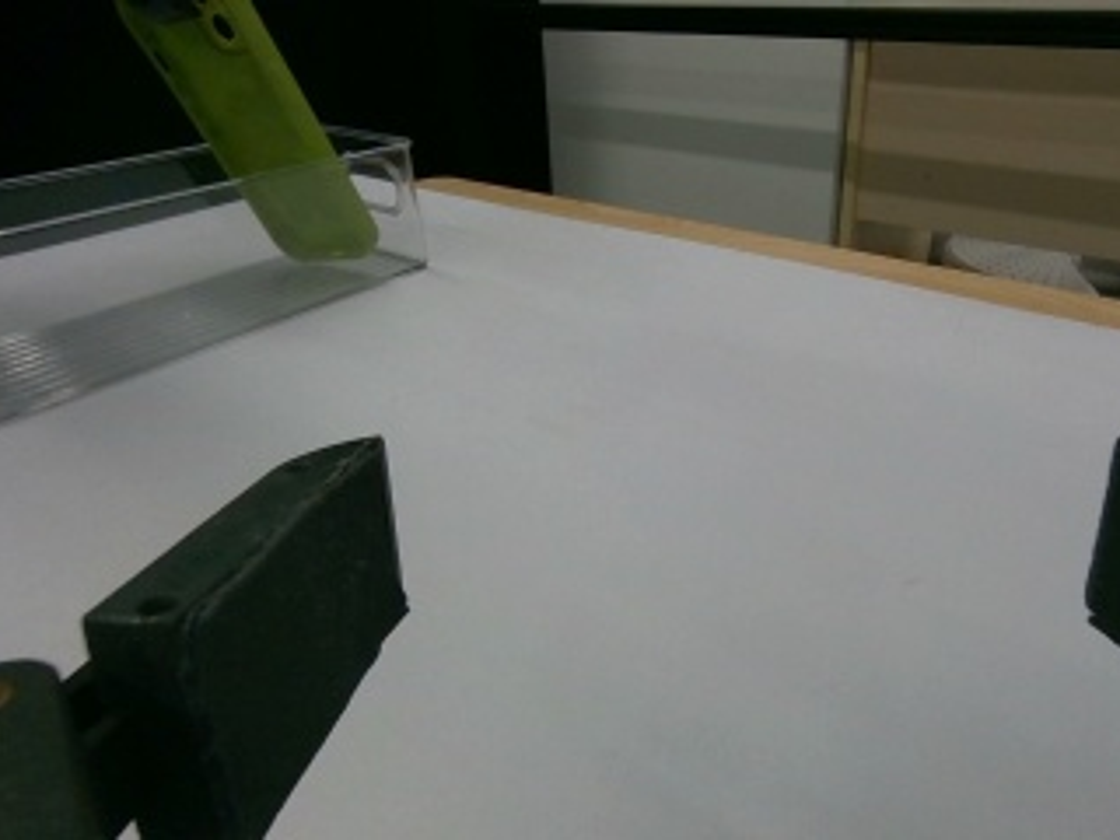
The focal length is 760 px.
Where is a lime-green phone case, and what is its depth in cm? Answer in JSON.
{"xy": [204, 40], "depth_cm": 36.8}
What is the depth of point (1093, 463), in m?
0.267
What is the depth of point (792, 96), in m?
1.443
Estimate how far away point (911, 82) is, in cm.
133.8
